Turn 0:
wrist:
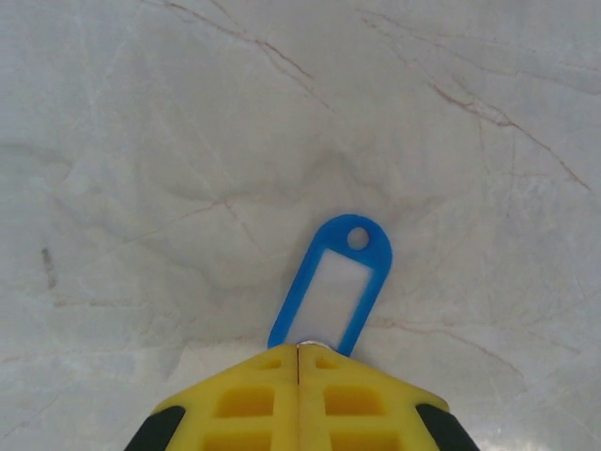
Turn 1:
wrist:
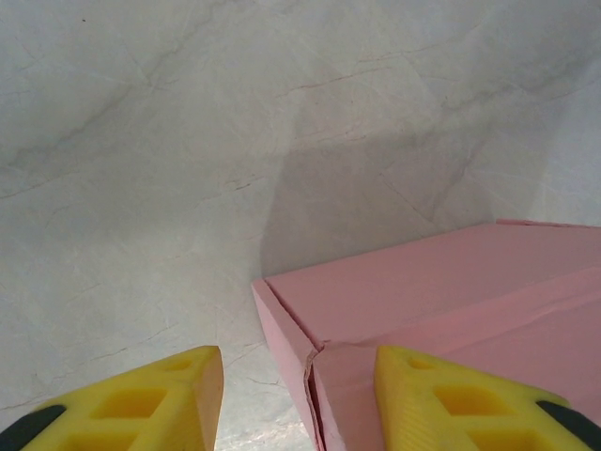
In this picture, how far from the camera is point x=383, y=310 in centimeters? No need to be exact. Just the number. 13
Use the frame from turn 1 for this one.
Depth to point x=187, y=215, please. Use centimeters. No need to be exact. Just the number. 19
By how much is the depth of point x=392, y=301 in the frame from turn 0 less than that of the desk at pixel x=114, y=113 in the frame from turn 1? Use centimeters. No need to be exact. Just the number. 9
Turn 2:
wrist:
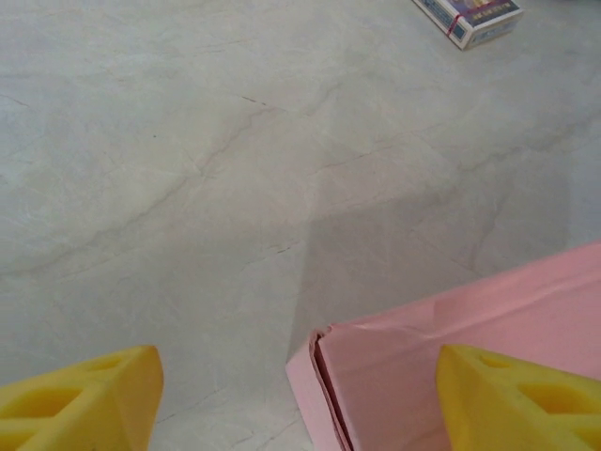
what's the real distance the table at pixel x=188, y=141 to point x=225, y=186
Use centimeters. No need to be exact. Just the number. 4
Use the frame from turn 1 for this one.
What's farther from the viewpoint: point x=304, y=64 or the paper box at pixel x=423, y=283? point x=304, y=64
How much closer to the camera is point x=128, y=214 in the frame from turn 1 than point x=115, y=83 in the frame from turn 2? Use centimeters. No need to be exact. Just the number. 7
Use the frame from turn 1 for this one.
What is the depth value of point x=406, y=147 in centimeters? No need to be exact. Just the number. 22
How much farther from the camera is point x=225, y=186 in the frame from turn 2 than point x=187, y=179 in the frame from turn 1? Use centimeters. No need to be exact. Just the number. 4
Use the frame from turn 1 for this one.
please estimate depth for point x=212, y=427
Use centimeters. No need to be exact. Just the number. 8
